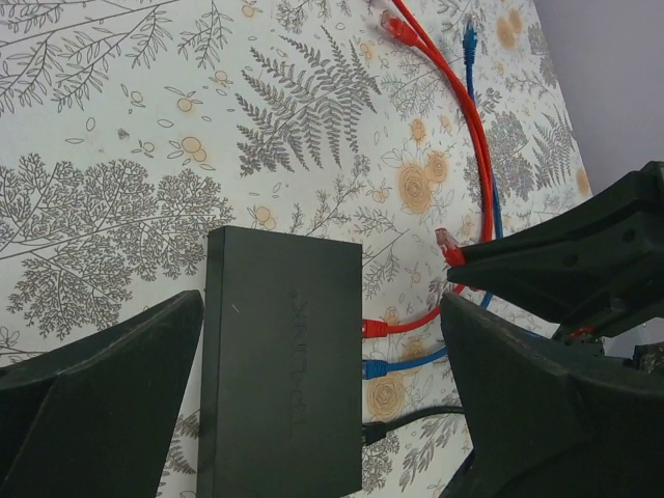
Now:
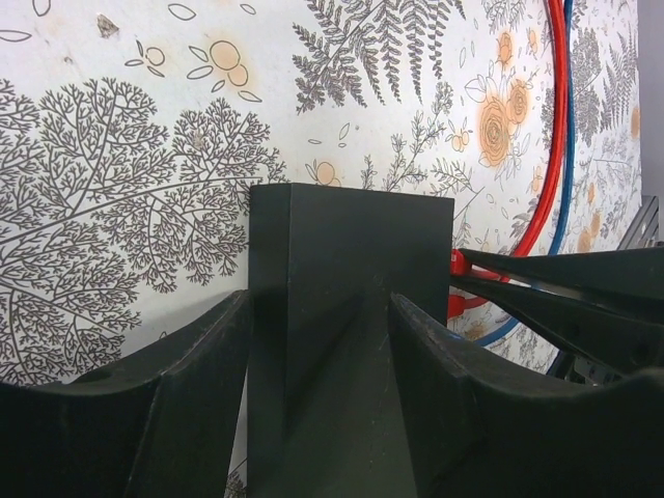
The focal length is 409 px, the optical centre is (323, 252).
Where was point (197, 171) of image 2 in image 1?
[172, 210]
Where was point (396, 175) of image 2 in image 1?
[322, 217]
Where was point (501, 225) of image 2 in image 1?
[432, 260]
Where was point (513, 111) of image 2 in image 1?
[432, 173]
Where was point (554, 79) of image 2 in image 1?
[474, 149]
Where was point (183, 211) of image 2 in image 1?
[162, 232]
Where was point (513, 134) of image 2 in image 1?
[434, 190]
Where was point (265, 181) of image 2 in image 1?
[217, 217]
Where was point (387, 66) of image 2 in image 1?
[310, 146]
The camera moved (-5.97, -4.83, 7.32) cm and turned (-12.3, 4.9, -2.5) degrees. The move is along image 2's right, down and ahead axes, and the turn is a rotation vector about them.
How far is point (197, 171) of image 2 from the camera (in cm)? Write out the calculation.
Same point in image 1: (172, 210)
Lens distortion: small
With the camera's turn undone = (172, 210) rotated by (12.3, -4.9, 2.5) degrees = (126, 106)
Disparity in x = 126 - 197 = -71 px
Pixels from centre = 126 - 323 = -197 px
Depth = (focal length · move right - pixels from centre · move ahead) / disparity = (409 · (-5.97) - (-197) · 7.32) / (-71) = (-2441.73 - (-1442.04)) / (-71) = -999.69 / (-71) = 14.1 cm
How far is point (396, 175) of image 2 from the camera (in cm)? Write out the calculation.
Same point in image 1: (322, 217)
Lens distortion: small
With the camera's turn undone = (322, 217) rotated by (12.3, -4.9, 2.5) degrees = (290, 124)
Disparity in x = 290 - 396 = -106 px
Pixels from centre = 290 - 323 = -33 px
Depth = (focal length · move right - pixels from centre · move ahead) / disparity = (409 · (-5.97) - (-33) · 7.32) / (-106) = (-2441.73 - (-241.56)) / (-106) = -2200.17 / (-106) = 20.8 cm
